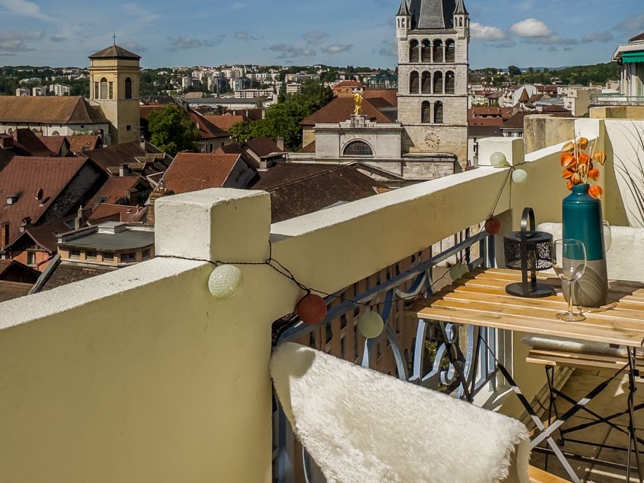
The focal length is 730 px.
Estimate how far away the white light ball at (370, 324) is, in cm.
192.2
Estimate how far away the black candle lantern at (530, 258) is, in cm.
220.7
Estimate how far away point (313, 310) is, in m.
1.725
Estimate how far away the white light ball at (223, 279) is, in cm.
146.0
